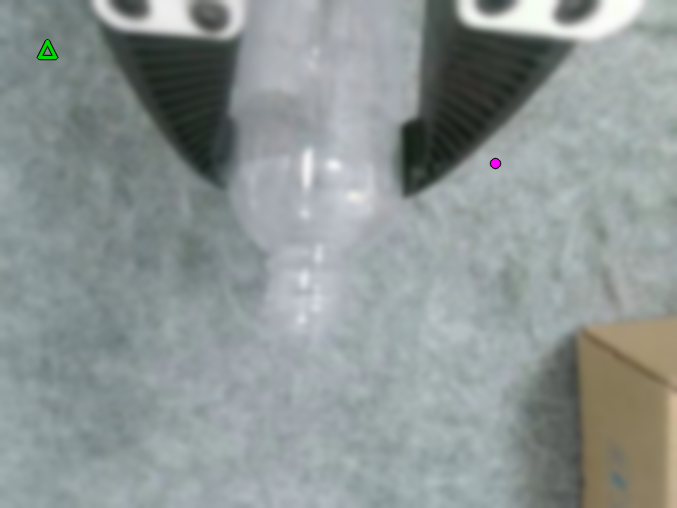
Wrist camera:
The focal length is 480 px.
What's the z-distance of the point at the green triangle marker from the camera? 0.169 m
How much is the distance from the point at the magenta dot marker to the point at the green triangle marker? 0.167 m
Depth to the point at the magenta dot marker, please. 0.179 m
